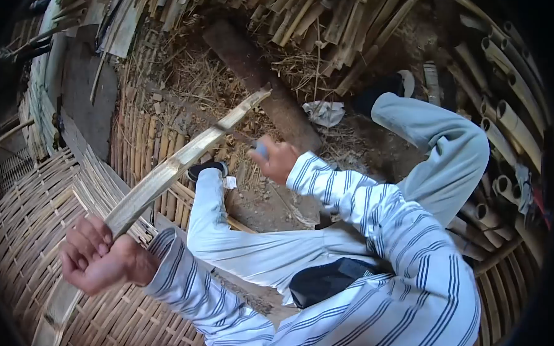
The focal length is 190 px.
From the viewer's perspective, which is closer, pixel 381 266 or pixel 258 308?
pixel 381 266

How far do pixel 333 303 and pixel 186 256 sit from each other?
0.790 ft

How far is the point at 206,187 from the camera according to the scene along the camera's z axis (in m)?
0.730

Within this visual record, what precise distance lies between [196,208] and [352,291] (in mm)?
580

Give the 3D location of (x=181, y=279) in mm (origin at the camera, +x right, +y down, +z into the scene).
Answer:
(-132, 150, 214)

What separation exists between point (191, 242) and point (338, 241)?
425 mm

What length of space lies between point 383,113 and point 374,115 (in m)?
0.044

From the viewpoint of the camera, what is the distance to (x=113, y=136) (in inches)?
38.95

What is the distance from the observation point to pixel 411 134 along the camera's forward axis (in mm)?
359

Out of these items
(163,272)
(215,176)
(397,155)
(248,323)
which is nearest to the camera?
(163,272)

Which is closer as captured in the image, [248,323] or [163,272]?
[163,272]

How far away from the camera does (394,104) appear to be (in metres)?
0.416

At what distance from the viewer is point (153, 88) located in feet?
2.614

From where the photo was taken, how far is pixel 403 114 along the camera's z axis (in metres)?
0.380

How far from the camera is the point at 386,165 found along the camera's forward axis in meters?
0.696

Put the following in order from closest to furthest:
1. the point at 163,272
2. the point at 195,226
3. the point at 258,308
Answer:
the point at 163,272 → the point at 195,226 → the point at 258,308

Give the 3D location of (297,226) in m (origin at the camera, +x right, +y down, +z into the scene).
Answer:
(0.102, 0.266, 0.932)

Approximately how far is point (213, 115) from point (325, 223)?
633 mm

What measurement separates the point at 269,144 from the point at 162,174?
21.6cm

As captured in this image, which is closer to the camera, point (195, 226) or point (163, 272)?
point (163, 272)

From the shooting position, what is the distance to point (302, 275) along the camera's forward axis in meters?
0.389

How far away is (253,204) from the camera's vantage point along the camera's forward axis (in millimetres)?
970

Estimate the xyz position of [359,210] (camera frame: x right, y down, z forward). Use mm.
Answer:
(158, 70, 335)
